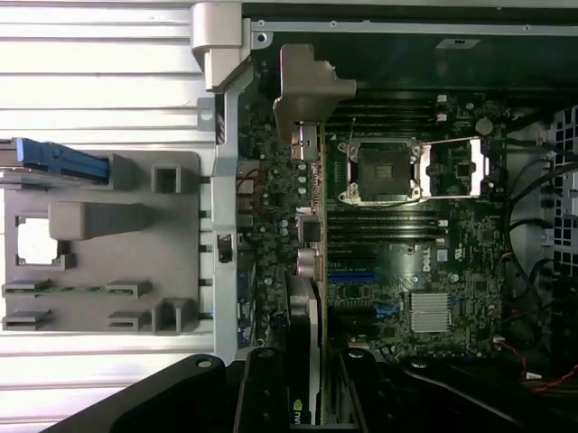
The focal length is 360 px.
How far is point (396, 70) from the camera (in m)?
0.341
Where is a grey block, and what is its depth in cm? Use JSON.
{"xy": [75, 220], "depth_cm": 26.4}
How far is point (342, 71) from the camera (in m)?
0.341
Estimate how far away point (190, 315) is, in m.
0.398
